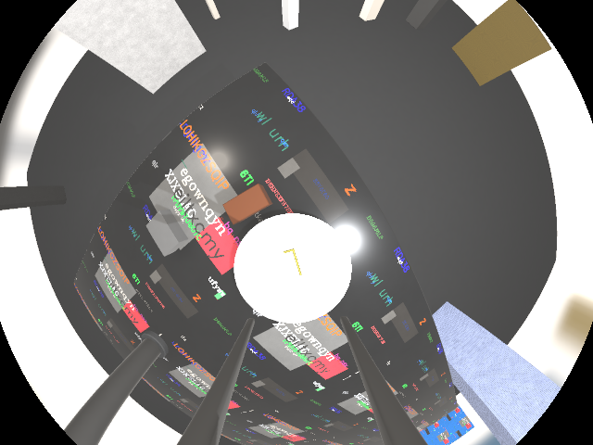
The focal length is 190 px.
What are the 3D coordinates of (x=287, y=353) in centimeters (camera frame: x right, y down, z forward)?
(-2.0, 30.3, 37.8)

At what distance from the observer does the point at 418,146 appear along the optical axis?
46.93 inches

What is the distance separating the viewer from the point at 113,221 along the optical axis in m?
0.340

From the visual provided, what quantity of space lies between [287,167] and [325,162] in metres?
0.068

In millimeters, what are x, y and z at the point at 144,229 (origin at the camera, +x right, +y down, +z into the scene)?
(-342, 16, 343)

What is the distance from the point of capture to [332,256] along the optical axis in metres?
0.342

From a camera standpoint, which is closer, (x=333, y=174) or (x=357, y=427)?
(x=333, y=174)

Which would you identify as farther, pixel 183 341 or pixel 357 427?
pixel 357 427

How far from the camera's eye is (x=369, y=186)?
4.016 ft

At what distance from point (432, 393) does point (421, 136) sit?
1.605 meters

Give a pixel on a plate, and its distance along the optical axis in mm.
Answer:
(280,273), 351 mm

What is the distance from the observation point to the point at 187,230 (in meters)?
0.344

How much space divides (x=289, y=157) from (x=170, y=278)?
35.8 centimetres

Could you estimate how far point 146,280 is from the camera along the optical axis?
35.7 centimetres

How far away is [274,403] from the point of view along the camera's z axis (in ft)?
1.329

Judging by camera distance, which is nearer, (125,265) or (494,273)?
(125,265)

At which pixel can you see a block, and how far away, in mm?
(247, 203), 293 mm

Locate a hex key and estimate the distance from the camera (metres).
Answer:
(296, 259), 0.344 metres

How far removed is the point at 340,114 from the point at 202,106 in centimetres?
110.3

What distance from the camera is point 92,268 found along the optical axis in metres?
0.354
